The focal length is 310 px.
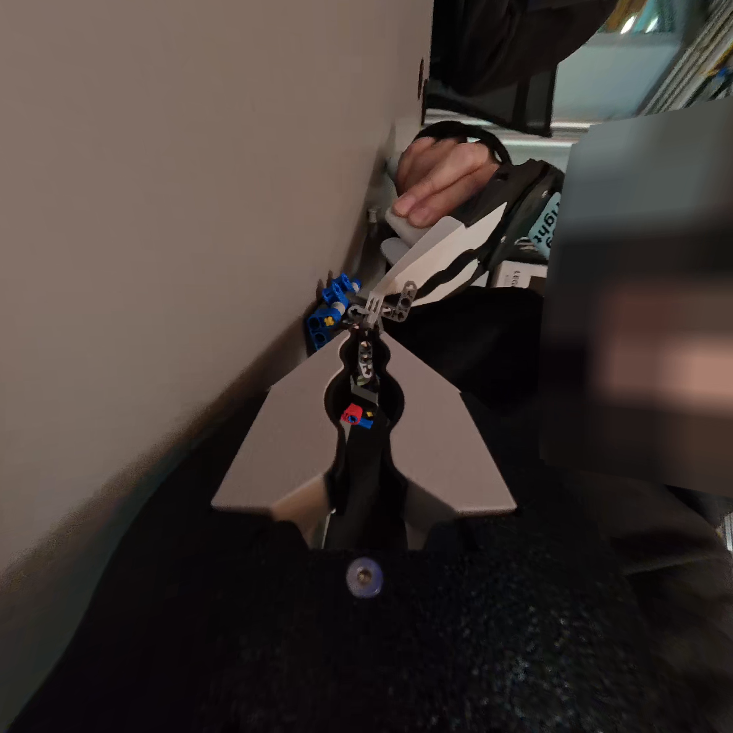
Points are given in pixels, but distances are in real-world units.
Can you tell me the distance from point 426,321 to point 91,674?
1.190ft

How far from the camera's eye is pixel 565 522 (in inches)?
2.44

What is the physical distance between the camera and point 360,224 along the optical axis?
217mm

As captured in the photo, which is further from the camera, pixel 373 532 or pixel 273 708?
pixel 373 532

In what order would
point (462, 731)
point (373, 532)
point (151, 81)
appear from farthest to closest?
point (373, 532) → point (151, 81) → point (462, 731)

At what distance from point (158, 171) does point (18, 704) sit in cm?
10.3

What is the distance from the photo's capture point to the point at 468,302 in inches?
15.60

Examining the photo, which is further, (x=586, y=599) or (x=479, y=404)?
(x=479, y=404)

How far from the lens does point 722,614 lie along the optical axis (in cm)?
25.0

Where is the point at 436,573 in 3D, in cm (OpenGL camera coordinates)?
(1.2, -3.4, -5.1)

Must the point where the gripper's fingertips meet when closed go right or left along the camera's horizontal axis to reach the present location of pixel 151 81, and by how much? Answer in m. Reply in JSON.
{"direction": "left", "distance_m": 0.041}

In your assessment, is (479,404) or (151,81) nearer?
(151,81)

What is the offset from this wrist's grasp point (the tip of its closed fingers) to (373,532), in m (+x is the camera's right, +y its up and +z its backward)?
(0.007, -0.175, -0.146)

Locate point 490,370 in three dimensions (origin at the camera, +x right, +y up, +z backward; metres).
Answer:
(0.135, -0.005, -0.337)

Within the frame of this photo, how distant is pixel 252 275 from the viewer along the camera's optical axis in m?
0.102

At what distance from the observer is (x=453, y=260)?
0.192m

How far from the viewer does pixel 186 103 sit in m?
0.067

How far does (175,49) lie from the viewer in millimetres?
62

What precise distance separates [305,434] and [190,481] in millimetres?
28

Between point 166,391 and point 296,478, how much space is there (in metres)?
0.039

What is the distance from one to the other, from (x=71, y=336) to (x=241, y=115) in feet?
0.236

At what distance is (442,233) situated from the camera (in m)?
0.177

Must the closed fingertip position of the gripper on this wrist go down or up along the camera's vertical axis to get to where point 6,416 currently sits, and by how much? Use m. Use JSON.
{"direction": "down", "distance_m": 0.022}

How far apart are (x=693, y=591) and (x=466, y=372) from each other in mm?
258

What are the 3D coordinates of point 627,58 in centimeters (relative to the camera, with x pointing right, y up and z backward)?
(226.8, 268.0, -267.7)

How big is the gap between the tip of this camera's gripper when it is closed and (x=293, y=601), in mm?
117

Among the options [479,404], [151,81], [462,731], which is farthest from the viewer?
[479,404]
